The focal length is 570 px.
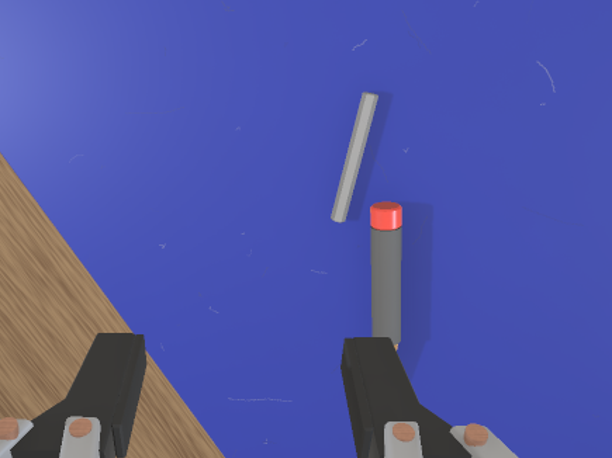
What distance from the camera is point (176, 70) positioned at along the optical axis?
0.980ft

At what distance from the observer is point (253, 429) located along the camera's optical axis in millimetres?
368

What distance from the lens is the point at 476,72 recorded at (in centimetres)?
28.4

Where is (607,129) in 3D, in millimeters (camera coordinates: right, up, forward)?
(142, 47, 286)

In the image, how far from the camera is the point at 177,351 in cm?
35.6

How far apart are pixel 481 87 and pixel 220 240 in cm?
15.9

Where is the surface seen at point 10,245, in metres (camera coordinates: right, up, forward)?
(-0.693, -0.038, 1.288)

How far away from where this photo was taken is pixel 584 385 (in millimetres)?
331

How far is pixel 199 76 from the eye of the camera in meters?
0.298

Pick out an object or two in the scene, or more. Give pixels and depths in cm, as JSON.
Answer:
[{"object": "marker", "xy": [386, 270], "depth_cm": 30.5}]

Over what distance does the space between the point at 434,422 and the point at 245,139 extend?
8.27 inches

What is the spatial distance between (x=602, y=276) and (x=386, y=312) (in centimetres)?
11.1

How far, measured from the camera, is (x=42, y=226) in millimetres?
1263

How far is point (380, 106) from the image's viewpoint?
0.963ft
